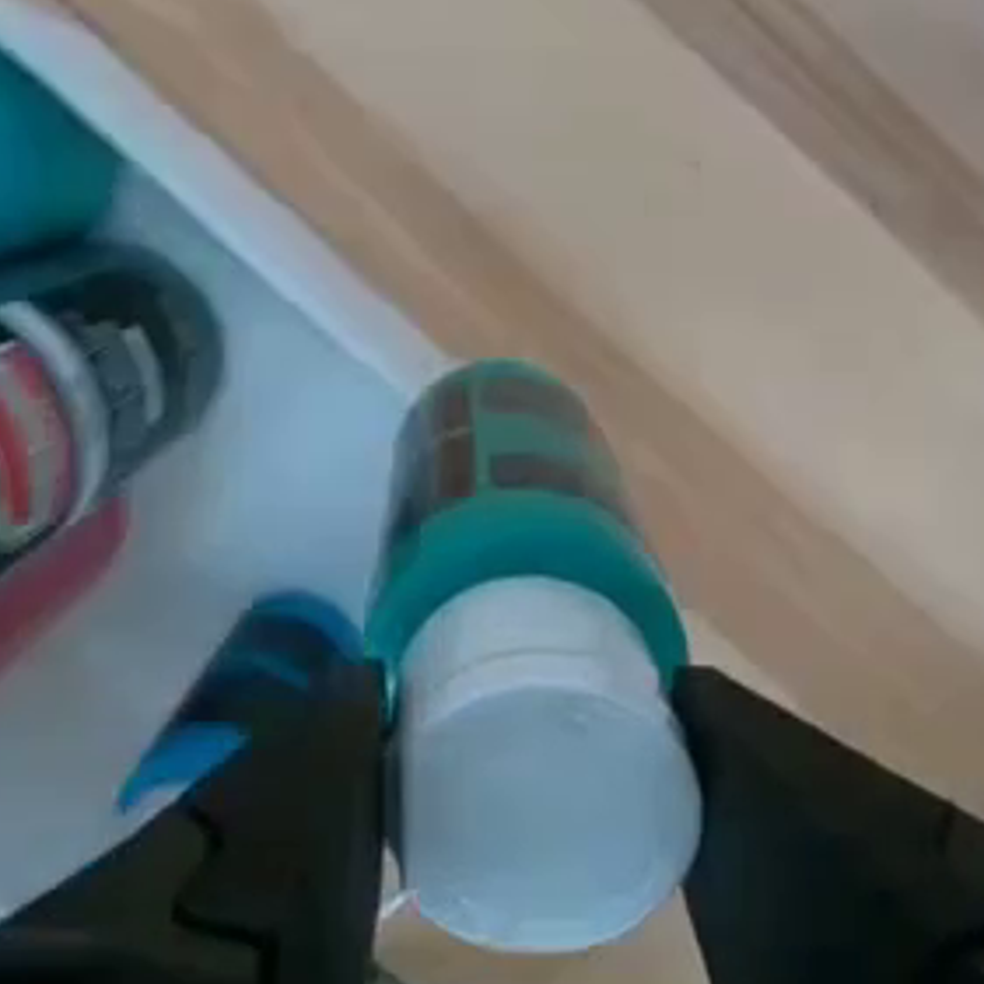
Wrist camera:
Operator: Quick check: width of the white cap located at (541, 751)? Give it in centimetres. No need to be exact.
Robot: 2 centimetres
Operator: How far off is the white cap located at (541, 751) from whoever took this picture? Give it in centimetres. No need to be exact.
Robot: 9 centimetres
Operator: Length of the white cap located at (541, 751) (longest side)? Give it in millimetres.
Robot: 31 millimetres
